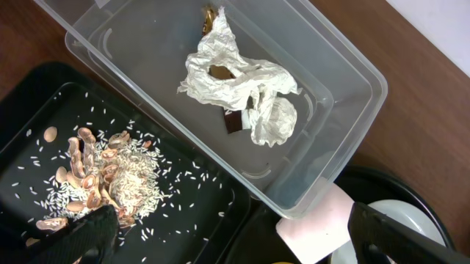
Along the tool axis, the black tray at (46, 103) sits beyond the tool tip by 188 mm.
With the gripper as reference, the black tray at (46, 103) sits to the left.
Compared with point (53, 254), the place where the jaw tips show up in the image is higher.
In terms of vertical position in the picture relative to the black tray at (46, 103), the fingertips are further down.
